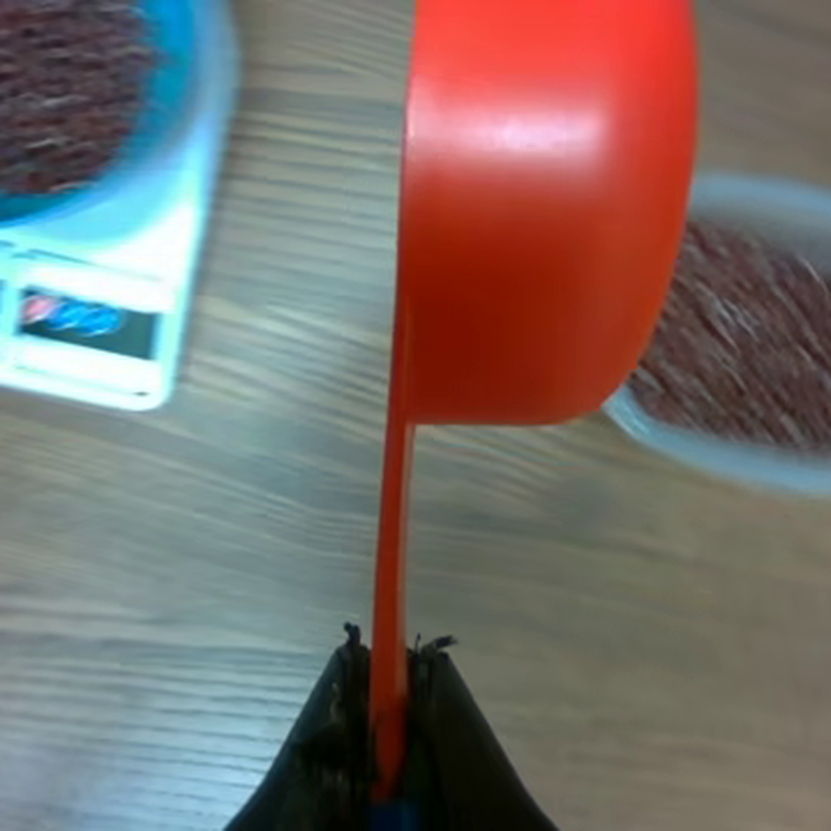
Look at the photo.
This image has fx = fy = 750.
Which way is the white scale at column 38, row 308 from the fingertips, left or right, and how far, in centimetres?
17.2 centimeters left

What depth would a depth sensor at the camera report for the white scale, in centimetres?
34.1 centimeters

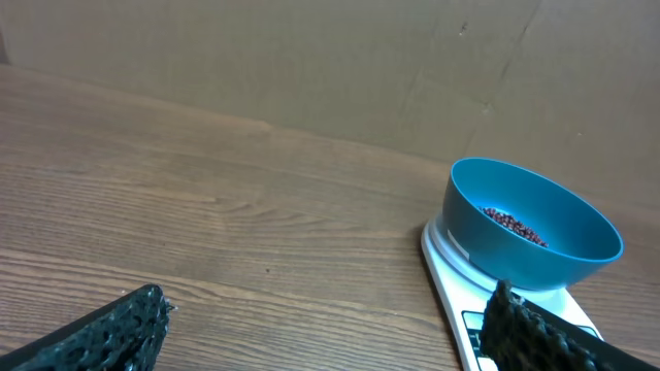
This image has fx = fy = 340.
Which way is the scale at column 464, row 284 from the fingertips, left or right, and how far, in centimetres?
13.1 centimeters right

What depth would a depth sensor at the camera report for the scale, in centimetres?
32.7 centimeters

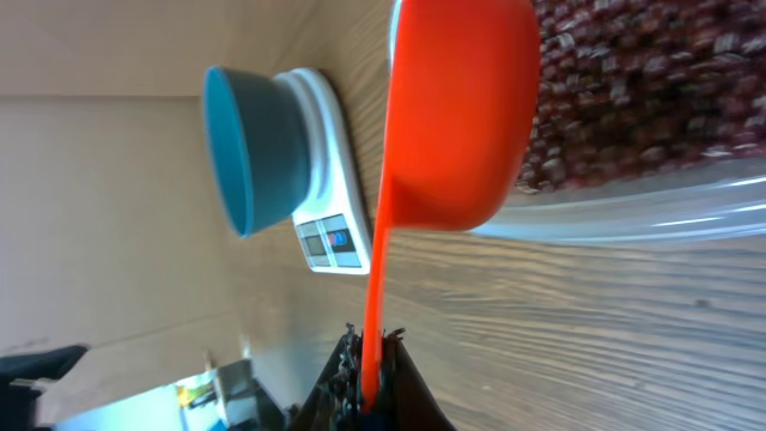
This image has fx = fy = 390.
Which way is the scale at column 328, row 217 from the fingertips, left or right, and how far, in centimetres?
5.4 centimeters left

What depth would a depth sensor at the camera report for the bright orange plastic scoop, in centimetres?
8.8 centimeters

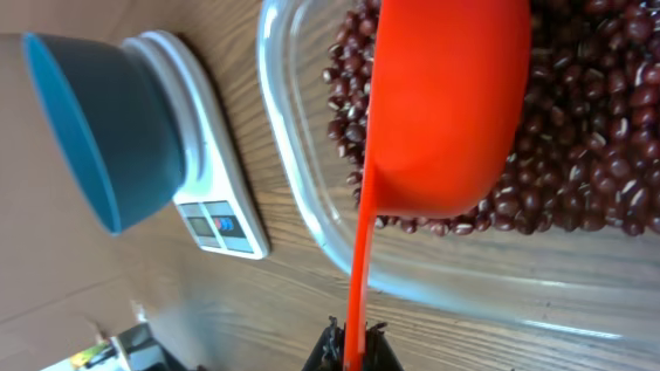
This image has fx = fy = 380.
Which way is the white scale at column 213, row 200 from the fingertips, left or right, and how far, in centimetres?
14.1 centimeters left

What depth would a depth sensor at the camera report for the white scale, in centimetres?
35.6 centimeters

